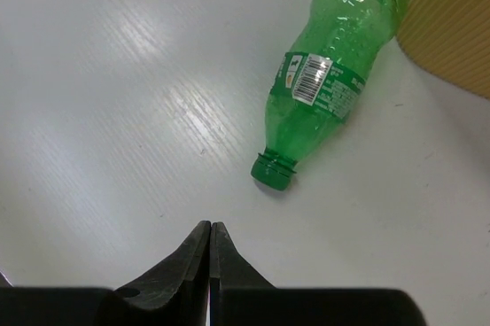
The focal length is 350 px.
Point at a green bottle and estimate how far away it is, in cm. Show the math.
Position in the image: (356, 10)
Endpoints: (285, 57), (358, 94)
Apparent size = √((358 - 285)² + (94 - 57)²) = 82 px
Real size ≈ 5.6 cm
Depth = focal length × real size / apparent size = 350 × 5.6 / 82 = 23.9 cm
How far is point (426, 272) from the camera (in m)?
0.266
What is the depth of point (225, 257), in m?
0.101
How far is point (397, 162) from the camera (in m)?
0.272
